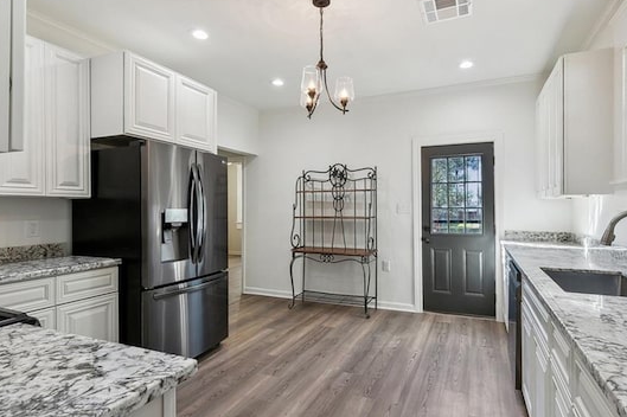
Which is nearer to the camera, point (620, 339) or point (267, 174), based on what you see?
point (620, 339)

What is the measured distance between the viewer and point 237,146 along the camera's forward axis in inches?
194

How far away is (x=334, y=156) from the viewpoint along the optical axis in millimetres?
4848

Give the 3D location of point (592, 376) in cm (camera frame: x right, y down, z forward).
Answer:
(70, 42, 87)

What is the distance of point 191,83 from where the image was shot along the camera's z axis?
3.29 m

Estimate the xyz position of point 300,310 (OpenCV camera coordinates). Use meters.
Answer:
(-0.16, 1.29, 4.46)

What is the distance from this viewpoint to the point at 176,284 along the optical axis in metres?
2.80

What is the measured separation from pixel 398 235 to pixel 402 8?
8.56 feet

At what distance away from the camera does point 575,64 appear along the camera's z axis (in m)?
2.57

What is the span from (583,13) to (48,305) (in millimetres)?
4203

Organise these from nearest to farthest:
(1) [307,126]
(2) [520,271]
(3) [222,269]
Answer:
(2) [520,271]
(3) [222,269]
(1) [307,126]

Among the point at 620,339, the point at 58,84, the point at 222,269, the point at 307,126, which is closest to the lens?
the point at 620,339

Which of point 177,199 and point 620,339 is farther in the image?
point 177,199

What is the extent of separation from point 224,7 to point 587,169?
9.47 ft

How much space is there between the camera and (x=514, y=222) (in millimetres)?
3918

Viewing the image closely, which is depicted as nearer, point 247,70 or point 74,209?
point 74,209

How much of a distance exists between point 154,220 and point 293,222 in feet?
8.44

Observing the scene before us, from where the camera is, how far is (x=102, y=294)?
8.31 ft

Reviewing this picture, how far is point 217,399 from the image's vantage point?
2.39 metres

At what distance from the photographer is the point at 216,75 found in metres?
3.97

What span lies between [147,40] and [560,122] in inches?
136

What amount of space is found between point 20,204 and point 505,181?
4.50 m

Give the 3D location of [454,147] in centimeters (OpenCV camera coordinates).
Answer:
(168, -72, 421)
